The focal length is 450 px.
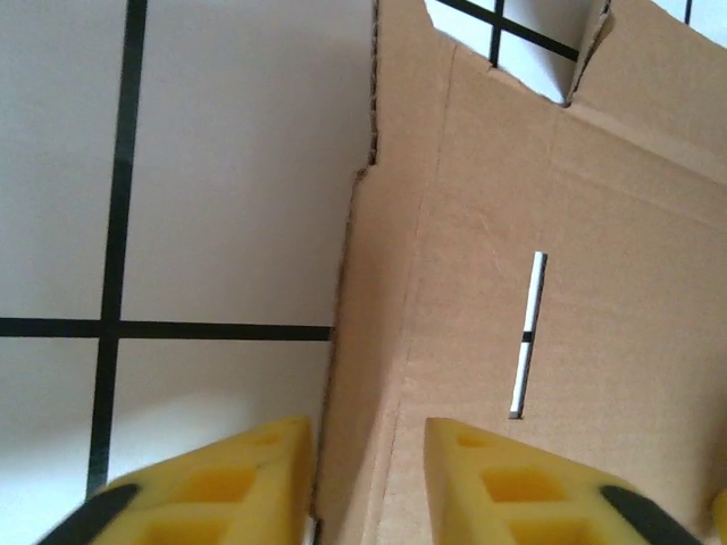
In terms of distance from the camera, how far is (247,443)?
0.255 feet

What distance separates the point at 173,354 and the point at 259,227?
0.036 meters

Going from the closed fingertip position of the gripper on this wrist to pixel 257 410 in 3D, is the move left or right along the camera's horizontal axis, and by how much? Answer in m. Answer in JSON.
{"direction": "left", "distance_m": 0.028}

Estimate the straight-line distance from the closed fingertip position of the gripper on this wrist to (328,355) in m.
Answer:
0.033

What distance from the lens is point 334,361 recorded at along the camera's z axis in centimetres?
12.3

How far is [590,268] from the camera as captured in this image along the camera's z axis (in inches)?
6.59

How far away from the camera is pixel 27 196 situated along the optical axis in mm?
90

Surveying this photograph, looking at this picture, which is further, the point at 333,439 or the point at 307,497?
the point at 333,439

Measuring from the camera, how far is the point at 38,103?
89 mm

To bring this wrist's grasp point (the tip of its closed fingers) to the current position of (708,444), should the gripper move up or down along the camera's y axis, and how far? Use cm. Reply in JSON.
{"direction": "down", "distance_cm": 4.8}

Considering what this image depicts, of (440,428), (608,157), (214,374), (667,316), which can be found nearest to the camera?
(440,428)

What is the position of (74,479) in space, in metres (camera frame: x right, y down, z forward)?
(-0.063, 0.045, 0.097)

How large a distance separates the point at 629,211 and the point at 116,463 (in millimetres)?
190

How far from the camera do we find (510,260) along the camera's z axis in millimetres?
149

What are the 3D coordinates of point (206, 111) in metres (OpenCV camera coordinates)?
(-0.036, -0.038, 0.104)

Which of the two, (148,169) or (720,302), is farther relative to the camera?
(720,302)

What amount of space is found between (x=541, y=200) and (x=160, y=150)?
0.119 metres

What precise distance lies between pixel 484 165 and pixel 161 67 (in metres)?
0.094

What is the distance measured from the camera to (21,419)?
0.301ft

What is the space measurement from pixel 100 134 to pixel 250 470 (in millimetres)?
76

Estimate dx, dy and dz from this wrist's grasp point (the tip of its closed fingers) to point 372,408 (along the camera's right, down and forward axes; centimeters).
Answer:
(0.2, 0.4, 3.5)

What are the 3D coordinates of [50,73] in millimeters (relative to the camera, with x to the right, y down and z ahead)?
(-63, -41, 90)

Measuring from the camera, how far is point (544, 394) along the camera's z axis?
0.161 m

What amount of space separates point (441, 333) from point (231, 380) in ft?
0.208

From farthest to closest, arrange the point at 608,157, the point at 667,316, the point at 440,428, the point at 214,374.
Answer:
1. the point at 667,316
2. the point at 608,157
3. the point at 214,374
4. the point at 440,428

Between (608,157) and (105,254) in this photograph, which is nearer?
(105,254)

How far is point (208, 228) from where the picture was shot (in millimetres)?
106
